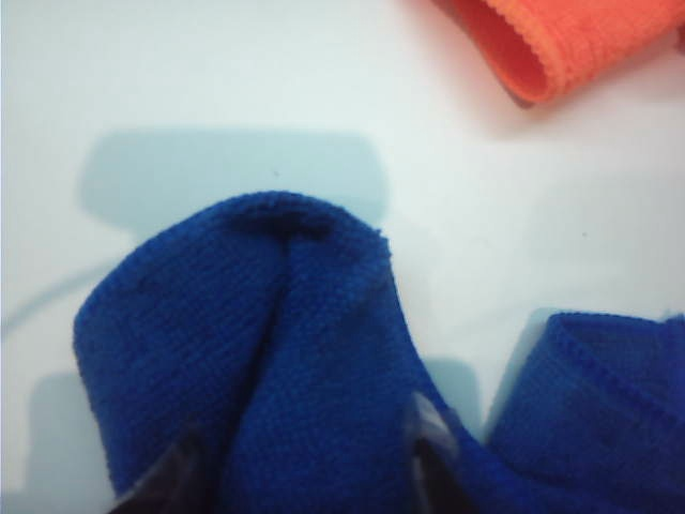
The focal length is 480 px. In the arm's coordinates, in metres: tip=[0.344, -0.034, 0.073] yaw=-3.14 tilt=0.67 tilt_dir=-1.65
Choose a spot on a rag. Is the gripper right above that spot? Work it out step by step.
Rag: at (269, 363)
Going straight down, the gripper lands at: (304, 448)
Gap right in the image: about -0.009 m
Gap up in the image: about 0.016 m
Image right, in the arm's axes = (cos(yaw), sin(yaw)) = (cos(-3.14), sin(-3.14)) = (-1.000, -0.002)
Image up, in the arm's axes = (-sin(yaw), cos(yaw)) = (0.002, -1.000)
Move = gap right * image right + gap up * image up = -0.009 * (-1.000, -0.002) + 0.016 * (0.002, -1.000) = (0.009, -0.016) m
New position = tip + move = (0.344, -0.034) + (0.009, -0.016) = (0.353, -0.050) m
Distance to move = sqrt(0.009^2 + (-0.016)^2) = 0.018 m
Lined up (within 0.02 m)? 0.018 < 0.02, so yes
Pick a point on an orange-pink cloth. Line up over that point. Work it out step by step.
Orange-pink cloth: at (557, 43)
Going straight down, the gripper lands at: (304, 448)
Gap right in the image: about 0.060 m
Gap up in the image: about 0.099 m
Image right, in the arm's axes = (cos(yaw), sin(yaw)) = (cos(-3.14), sin(-3.14)) = (-1.000, -0.002)
Image up, in the arm's axes = (-sin(yaw), cos(yaw)) = (0.002, -1.000)
Move = gap right * image right + gap up * image up = 0.060 * (-1.000, -0.002) + 0.099 * (0.002, -1.000) = (-0.060, -0.099) m
New position = tip + move = (0.344, -0.034) + (-0.060, -0.099) = (0.284, -0.133) m
Distance to move = sqrt((-0.060)^2 + (-0.099)^2) = 0.116 m
Already lined up (within 0.02 m)? 0.116 >= 0.02, so no
